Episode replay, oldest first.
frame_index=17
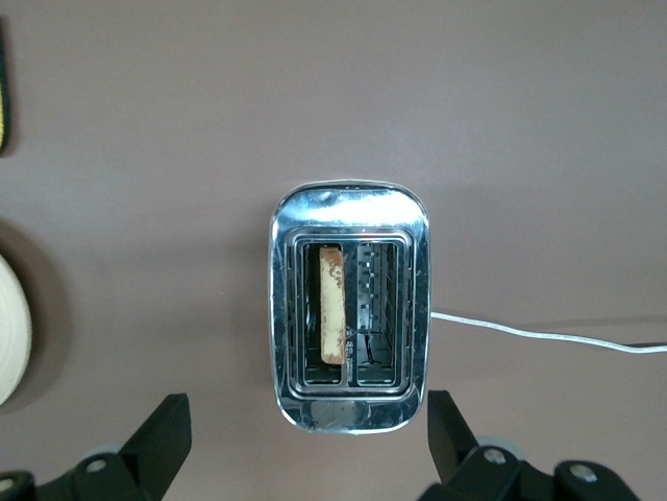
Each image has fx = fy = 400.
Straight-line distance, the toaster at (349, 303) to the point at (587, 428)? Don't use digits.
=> Forty-six centimetres
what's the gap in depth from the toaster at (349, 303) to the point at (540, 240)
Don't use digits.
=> Seventeen centimetres
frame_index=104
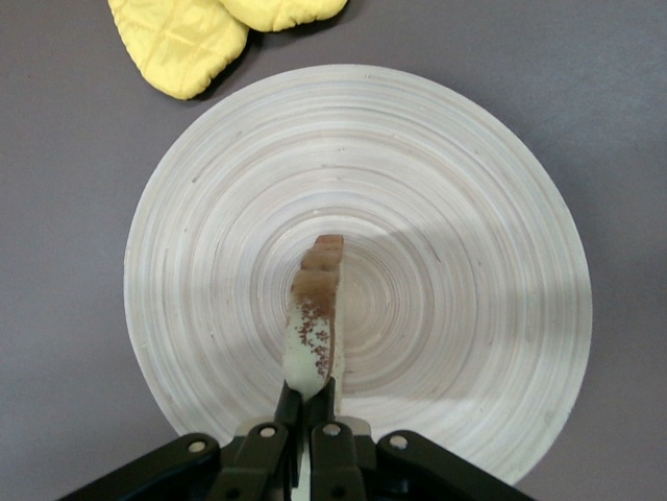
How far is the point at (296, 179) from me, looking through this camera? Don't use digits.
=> Twenty-seven centimetres
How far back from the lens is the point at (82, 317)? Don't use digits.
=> Thirty-six centimetres
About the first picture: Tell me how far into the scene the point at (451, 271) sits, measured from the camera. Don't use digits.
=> Fifty-six centimetres
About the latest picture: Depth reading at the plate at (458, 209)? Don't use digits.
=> Twenty-four centimetres
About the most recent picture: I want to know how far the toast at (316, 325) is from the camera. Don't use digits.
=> Fifteen centimetres
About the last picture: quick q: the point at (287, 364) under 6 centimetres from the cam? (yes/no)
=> No
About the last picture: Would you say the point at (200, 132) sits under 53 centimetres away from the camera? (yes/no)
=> Yes
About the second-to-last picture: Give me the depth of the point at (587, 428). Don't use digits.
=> Fifty-nine centimetres
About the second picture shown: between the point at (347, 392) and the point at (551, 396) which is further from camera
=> The point at (347, 392)
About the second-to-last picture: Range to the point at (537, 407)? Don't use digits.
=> Fifty-eight centimetres
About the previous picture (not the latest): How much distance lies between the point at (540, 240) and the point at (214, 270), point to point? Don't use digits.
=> Forty-five centimetres
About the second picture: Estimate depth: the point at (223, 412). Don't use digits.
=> Thirty centimetres
